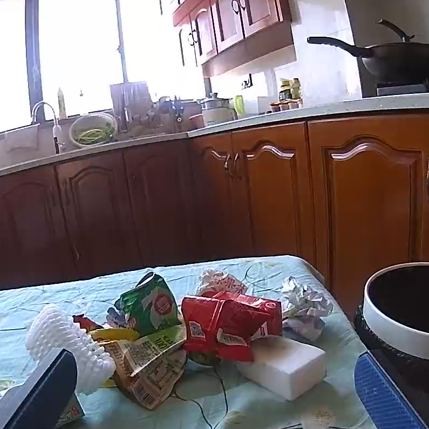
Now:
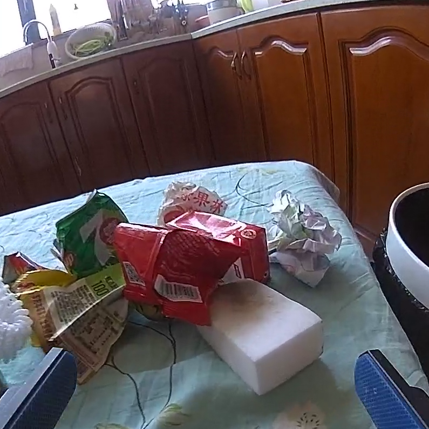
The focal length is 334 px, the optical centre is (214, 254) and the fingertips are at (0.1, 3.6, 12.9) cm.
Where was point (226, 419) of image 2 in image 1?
[268, 418]
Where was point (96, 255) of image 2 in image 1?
[151, 321]
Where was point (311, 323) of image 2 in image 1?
[319, 354]
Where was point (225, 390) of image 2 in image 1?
[266, 401]
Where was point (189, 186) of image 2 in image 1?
[219, 274]
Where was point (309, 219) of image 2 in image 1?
[310, 294]
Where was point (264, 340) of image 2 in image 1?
[292, 363]
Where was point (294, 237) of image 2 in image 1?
[300, 307]
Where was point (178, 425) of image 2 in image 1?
[239, 423]
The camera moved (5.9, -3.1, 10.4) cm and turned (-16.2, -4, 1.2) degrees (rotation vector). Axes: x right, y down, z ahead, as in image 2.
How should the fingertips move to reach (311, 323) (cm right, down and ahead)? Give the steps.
Same point in image 1: (319, 354)
Lens distortion: too large to triangulate
Estimated depth ≈ 17.3 cm
Right of the camera ≈ 5.3 cm
Down from the camera ≈ 3.7 cm
From the fingertips = (right, down, depth) - fingertips = (5.3, 3.7, 17.3) - (0.1, 3.6, 12.9) = (5.2, 0.1, 4.4) cm
Is that point where the fingertips would close? no
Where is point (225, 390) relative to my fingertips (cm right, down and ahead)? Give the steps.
Same point in image 1: (266, 401)
Lens distortion: too large to triangulate
Estimated depth ≈ 17.7 cm
Right of the camera ≈ 0.7 cm
Down from the camera ≈ 7.7 cm
From the fingertips = (right, down, depth) - fingertips = (0.7, 7.7, 17.7) - (0.1, 3.6, 12.9) = (0.6, 4.1, 4.8) cm
Is that point where the fingertips would close? no
